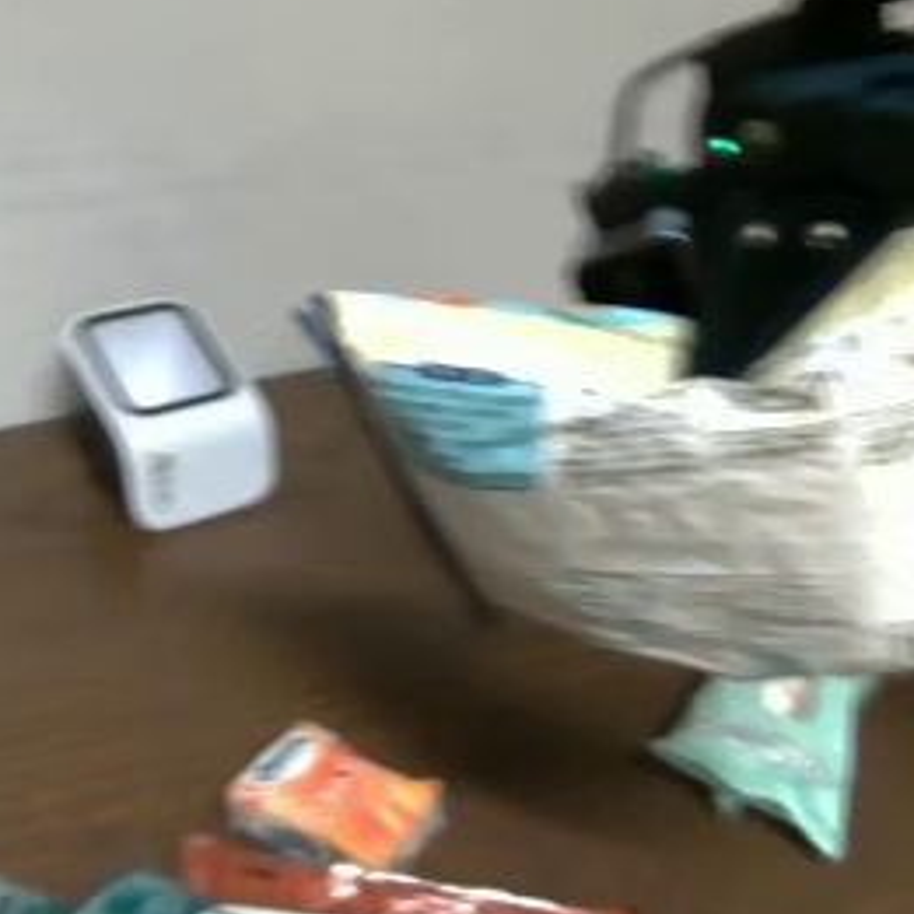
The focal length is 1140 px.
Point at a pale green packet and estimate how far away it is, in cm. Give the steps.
Pixel: (758, 744)
Endpoints: (664, 737), (854, 769)
Span in pixels = √((854 - 664)² + (769 - 737)²) = 193 px
True span ≈ 8.1 cm
Depth = focal length × true span / span in pixels = 1140 × 8.1 / 193 = 47.8 cm
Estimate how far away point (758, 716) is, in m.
0.493
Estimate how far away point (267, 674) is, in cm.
53.9
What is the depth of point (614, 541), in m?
0.304
